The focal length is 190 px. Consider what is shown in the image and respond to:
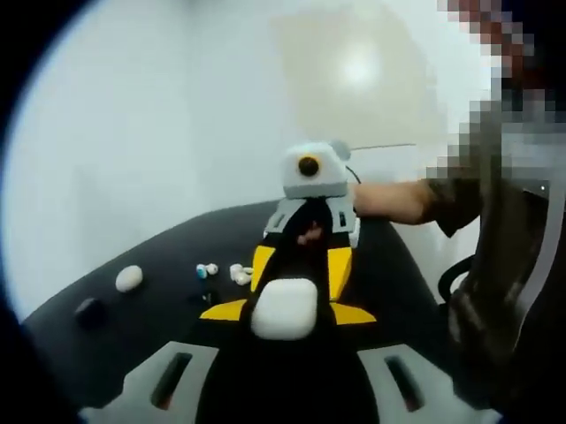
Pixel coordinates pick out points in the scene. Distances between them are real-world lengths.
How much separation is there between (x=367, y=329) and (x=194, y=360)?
0.242ft

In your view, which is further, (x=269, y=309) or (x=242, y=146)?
(x=242, y=146)

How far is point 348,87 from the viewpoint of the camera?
1.777 feet

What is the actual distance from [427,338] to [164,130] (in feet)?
2.868

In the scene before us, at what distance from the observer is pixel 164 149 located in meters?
0.574

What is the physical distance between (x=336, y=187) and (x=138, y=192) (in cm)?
62.2

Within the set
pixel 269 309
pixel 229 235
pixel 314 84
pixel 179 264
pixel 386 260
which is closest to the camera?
pixel 269 309

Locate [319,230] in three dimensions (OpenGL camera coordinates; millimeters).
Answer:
(37, -16, -222)

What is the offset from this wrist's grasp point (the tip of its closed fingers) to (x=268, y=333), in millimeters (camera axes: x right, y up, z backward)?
(-10, -18, 29)

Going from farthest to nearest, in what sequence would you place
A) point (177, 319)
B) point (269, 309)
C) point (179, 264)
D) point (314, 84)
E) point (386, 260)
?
point (314, 84)
point (179, 264)
point (386, 260)
point (177, 319)
point (269, 309)

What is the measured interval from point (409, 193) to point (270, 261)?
268mm

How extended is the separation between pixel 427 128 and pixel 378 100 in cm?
22.4

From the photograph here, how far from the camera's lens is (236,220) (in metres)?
0.497

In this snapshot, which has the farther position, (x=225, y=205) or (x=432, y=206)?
(x=225, y=205)

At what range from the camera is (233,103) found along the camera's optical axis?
65.2 cm

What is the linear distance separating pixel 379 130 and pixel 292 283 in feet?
2.185

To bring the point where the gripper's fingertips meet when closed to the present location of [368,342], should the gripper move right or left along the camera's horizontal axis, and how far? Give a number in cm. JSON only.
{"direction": "right", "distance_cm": 3.6}

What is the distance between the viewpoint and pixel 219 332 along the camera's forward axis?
0.069m

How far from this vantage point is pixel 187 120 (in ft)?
2.236

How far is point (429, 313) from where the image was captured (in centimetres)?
9.1

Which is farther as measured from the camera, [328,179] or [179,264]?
[179,264]

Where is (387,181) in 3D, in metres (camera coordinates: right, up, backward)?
(0.369, 0.137, -0.620)

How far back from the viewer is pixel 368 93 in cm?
52.9

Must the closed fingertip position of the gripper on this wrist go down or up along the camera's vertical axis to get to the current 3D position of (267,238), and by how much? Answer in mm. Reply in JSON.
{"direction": "up", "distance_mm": 29}

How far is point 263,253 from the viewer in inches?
6.70

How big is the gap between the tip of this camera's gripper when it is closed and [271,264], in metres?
0.041

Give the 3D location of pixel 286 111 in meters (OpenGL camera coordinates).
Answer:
(-0.011, 0.402, -0.625)
